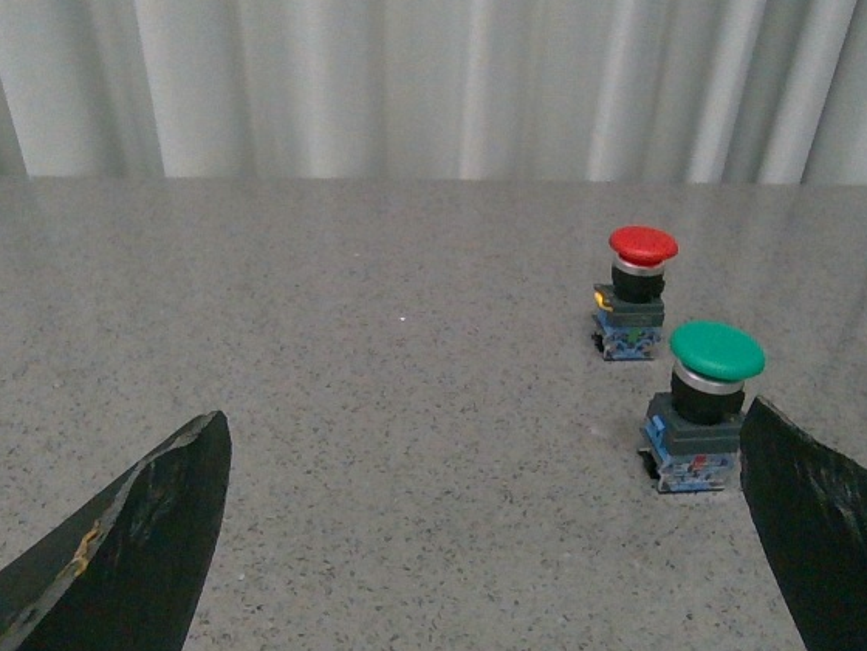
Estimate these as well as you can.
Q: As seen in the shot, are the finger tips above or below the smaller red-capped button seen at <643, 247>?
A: Below
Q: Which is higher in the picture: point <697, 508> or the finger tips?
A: The finger tips
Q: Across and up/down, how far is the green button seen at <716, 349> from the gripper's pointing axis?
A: Right by 116mm and down by 83mm
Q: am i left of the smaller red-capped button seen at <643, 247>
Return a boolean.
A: True
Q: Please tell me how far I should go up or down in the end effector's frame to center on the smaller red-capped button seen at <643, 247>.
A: Down by 82mm
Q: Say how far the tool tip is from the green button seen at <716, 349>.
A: Approx. 196mm
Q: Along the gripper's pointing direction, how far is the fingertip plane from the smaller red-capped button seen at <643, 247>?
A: Approx. 234mm
